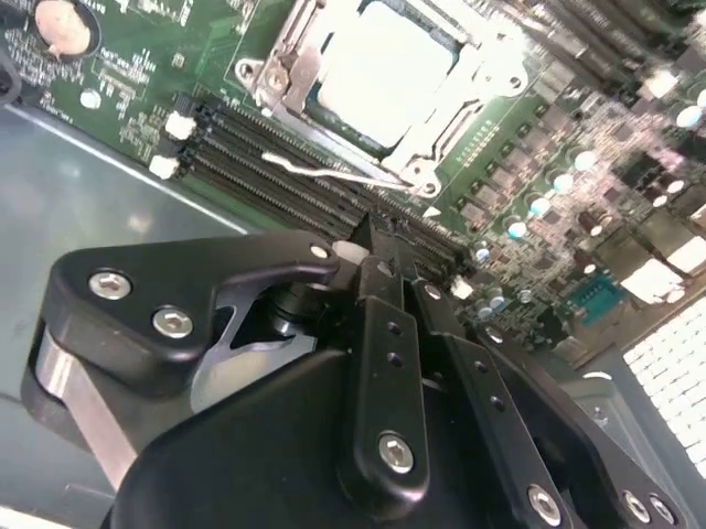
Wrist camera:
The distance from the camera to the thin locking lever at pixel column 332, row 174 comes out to 19.9 centimetres.
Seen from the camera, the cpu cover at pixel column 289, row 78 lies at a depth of 17.3 centimetres.
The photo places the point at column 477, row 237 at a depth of 21.8 centimetres.
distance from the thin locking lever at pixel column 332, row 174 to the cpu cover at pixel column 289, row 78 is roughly 4.5 centimetres
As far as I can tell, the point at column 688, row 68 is 15.6 centimetres from the camera.
